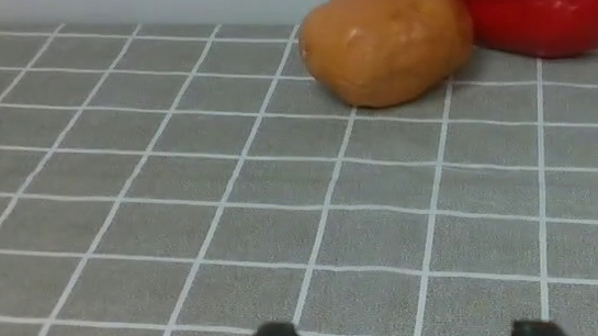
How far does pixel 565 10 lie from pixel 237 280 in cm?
22.7

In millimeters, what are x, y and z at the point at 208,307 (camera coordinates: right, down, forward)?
(-34, 54, 388)

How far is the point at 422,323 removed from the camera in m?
0.369

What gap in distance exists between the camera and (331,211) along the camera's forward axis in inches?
16.97

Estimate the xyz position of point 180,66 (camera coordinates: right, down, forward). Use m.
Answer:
(-0.065, -0.056, 0.555)

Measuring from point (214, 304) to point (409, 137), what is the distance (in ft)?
0.458

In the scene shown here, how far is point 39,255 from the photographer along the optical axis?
0.425 metres

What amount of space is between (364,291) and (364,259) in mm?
20

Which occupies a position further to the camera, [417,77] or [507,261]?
[417,77]

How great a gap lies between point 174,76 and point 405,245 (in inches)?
7.71

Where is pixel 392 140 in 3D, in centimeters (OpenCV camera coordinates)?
(4.5, -1.4, 47.5)

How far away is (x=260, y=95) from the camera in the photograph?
521mm

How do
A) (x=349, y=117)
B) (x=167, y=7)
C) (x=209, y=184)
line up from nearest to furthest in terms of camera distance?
(x=209, y=184)
(x=349, y=117)
(x=167, y=7)

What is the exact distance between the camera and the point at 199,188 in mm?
455

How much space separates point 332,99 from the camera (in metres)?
0.512

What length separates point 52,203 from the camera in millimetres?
455

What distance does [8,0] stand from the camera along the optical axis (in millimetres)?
619

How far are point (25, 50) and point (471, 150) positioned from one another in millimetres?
273

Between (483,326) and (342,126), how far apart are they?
6.12 inches

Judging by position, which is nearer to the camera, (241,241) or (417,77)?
(241,241)

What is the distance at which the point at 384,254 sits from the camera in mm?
404

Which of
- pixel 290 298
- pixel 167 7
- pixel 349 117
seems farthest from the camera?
pixel 167 7
